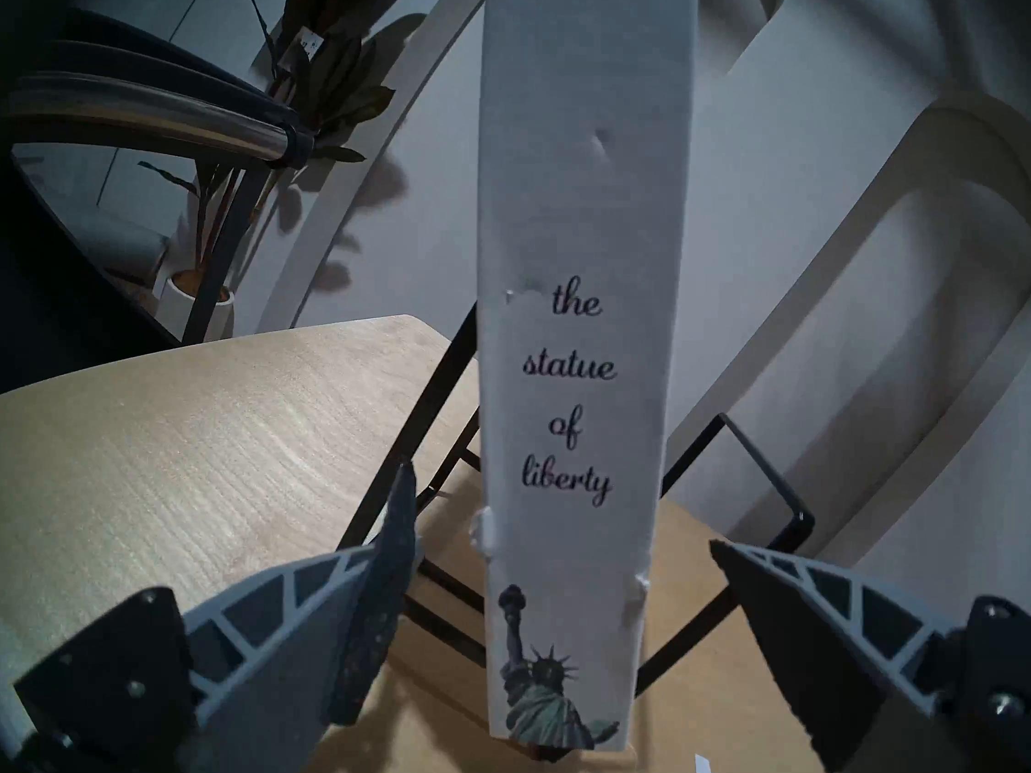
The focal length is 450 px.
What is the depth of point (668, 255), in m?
0.080
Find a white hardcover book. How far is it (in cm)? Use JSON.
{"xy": [589, 49], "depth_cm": 6.9}
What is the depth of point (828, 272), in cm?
135.7
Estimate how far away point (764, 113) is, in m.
1.083
